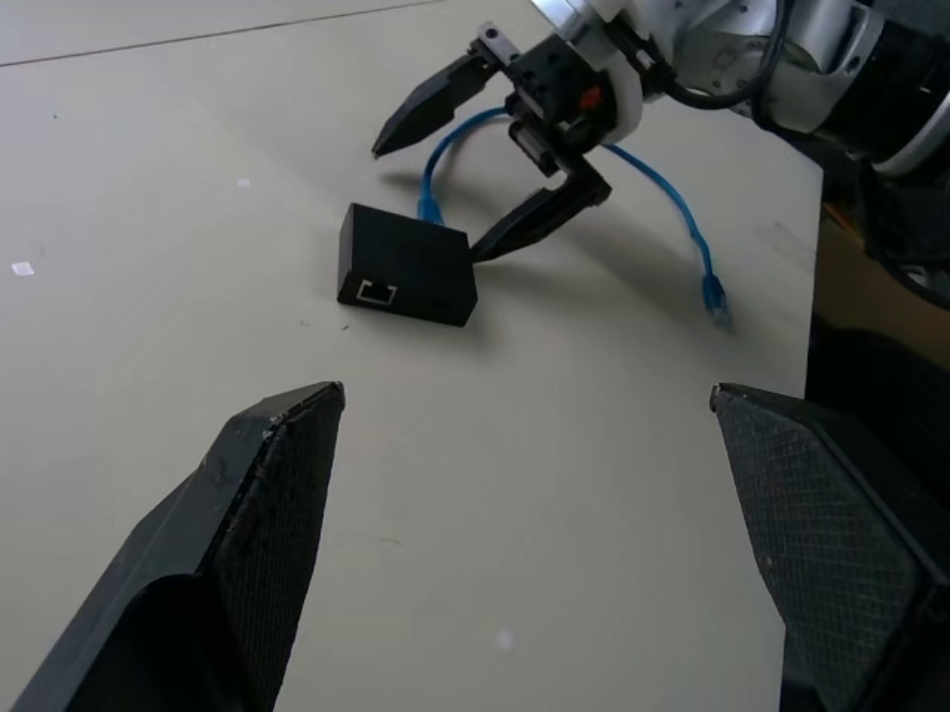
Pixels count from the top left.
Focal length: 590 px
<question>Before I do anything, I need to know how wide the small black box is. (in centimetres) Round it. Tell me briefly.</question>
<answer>6 cm wide.</answer>
